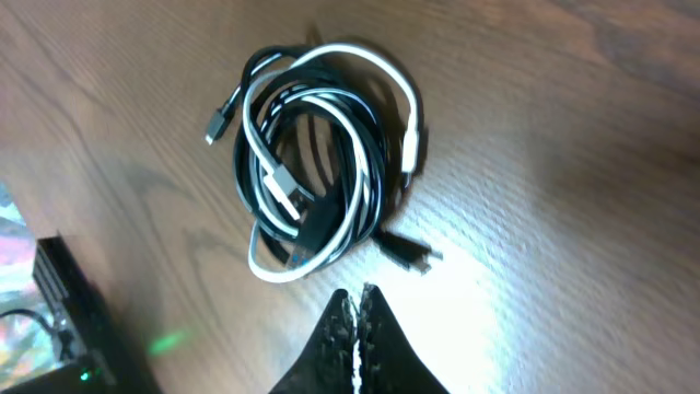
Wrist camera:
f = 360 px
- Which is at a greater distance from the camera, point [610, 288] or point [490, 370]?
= point [490, 370]
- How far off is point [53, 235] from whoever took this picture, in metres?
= 0.46
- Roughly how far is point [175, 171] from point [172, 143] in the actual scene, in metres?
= 0.02
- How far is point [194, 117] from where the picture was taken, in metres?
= 0.27
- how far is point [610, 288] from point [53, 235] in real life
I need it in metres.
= 0.58
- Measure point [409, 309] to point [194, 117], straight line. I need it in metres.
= 0.21
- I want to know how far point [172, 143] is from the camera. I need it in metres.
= 0.29
